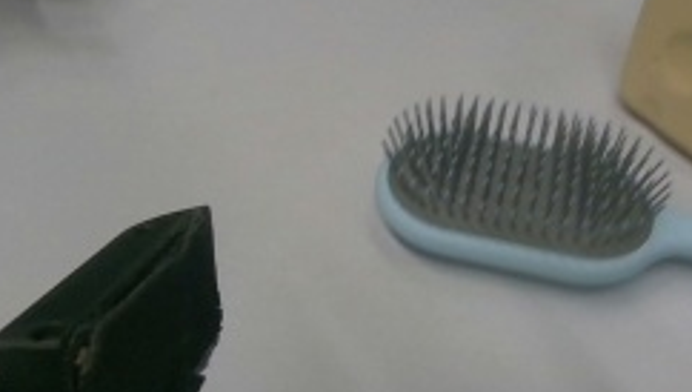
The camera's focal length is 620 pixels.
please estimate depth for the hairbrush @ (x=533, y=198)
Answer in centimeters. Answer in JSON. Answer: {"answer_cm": 23.1}
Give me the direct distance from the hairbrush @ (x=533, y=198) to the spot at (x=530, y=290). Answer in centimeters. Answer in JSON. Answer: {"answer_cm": 3.6}
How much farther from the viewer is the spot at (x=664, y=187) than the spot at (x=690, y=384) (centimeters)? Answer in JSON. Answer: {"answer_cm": 7.1}
